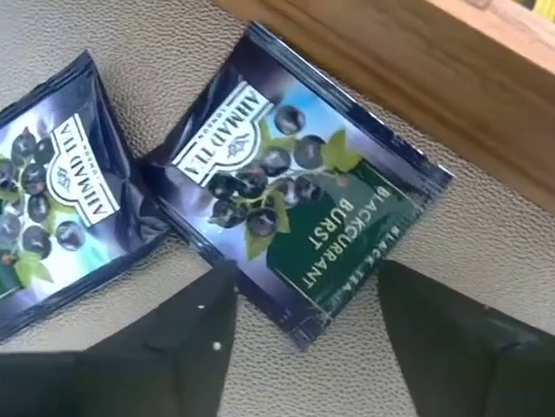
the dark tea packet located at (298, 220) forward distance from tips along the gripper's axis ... 0.7 cm
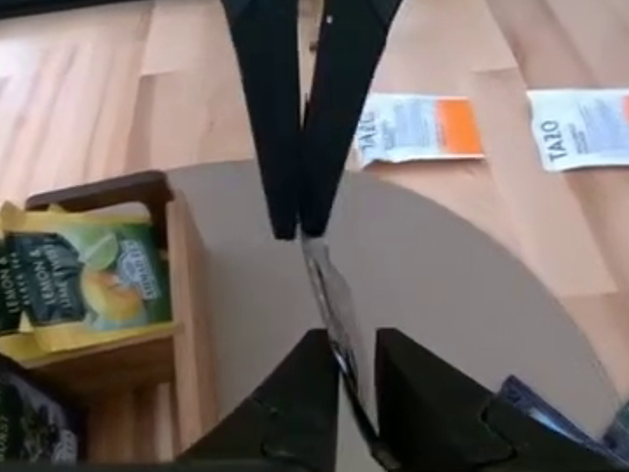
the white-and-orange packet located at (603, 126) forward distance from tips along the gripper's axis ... 26.2 cm
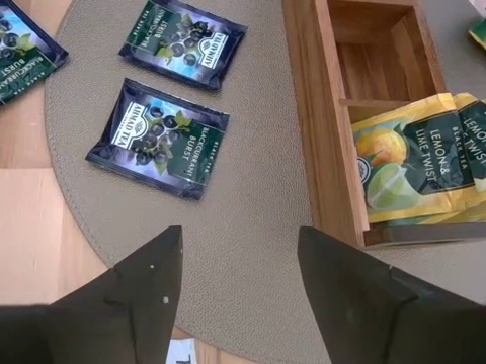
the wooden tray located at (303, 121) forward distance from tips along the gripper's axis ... 13.8 cm
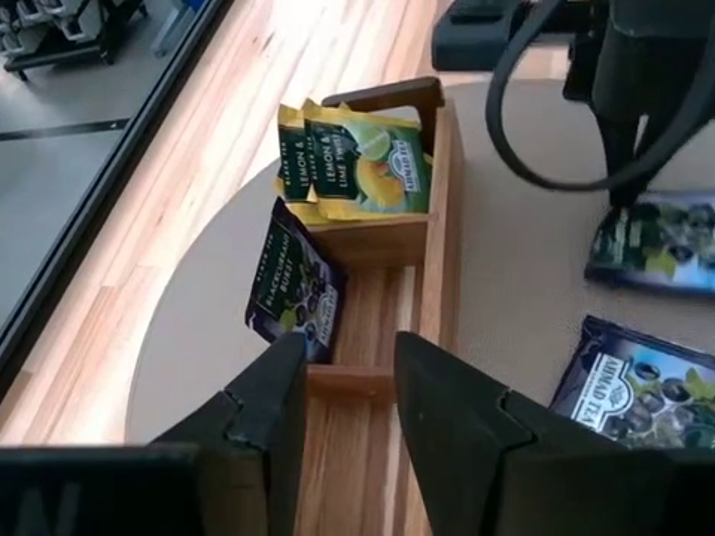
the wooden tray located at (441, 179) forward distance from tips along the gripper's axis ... 14.2 cm
